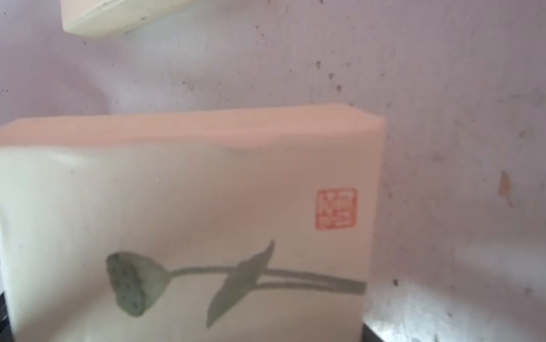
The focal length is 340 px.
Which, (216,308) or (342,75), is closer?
(216,308)

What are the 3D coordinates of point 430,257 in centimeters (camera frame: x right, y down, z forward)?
(5.0, 2.7, 13.2)

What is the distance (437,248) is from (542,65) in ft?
0.189

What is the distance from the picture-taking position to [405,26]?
0.123 meters

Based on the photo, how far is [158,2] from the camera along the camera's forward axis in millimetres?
138

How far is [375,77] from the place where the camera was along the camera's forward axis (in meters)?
0.128

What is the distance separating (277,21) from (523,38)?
0.075 meters

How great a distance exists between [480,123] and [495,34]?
0.024 metres

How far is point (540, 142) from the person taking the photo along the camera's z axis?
0.115 m

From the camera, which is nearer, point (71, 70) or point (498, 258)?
point (498, 258)

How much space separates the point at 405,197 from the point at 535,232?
33mm

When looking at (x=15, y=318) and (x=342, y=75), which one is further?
(x=342, y=75)

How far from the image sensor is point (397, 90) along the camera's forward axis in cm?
12.7

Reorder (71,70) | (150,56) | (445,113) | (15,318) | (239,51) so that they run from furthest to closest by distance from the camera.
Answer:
(71,70)
(150,56)
(239,51)
(445,113)
(15,318)

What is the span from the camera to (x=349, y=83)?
132 millimetres

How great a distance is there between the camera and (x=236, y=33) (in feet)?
0.484

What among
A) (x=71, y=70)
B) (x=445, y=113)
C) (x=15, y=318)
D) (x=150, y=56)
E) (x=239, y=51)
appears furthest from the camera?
(x=71, y=70)

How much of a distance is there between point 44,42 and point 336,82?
214 millimetres

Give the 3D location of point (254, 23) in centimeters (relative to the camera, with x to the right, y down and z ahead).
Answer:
(-0.9, -5.9, 14.3)

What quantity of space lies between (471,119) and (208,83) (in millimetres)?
99

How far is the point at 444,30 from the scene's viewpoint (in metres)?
0.119

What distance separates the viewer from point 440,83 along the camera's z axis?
4.79 inches

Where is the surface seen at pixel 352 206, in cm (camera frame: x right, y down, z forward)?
(1.7, 0.7, 8.4)
